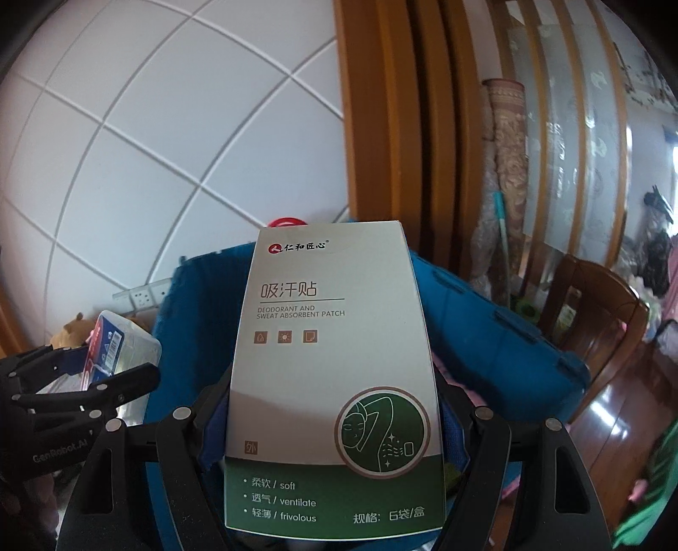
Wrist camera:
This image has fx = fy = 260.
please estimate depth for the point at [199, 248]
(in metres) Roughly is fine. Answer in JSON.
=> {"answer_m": 0.72}
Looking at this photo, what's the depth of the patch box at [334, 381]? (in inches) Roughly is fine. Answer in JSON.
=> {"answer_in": 3}
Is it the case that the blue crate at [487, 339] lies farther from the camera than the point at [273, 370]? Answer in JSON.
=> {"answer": true}
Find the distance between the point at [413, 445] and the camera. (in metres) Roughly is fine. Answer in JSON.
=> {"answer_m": 0.07}
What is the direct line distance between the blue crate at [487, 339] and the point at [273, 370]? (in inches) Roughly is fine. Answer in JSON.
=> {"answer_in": 11}
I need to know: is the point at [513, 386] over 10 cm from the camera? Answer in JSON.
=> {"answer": true}
